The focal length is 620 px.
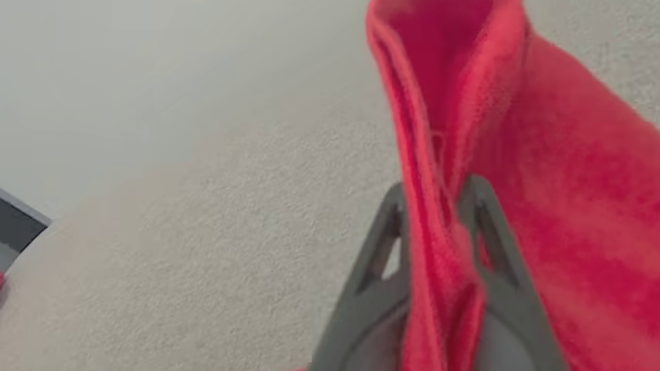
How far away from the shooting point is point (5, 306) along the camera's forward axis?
63.2 centimetres

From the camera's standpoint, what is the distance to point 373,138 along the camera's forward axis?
0.359 m

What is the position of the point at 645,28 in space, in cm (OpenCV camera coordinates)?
(14.6, -7.1, 26.3)

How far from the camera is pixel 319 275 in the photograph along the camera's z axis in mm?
316

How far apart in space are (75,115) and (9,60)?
0.401ft

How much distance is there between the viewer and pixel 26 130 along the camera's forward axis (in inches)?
42.16

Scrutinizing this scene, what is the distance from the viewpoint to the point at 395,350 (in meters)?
0.074

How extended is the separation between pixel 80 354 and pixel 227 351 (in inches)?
6.29

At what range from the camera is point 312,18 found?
0.806 m

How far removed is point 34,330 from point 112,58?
1.608 feet

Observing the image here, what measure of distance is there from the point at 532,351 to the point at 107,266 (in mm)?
487

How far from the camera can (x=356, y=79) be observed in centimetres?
43.1

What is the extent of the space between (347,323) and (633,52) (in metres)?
0.239

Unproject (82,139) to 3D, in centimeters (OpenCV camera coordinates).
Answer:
(-39.4, -7.8, 106.4)

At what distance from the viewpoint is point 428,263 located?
81mm

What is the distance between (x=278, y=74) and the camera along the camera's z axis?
0.882 m

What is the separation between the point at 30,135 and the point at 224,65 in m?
0.385

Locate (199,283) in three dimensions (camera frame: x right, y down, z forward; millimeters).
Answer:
(-74, 56, 389)
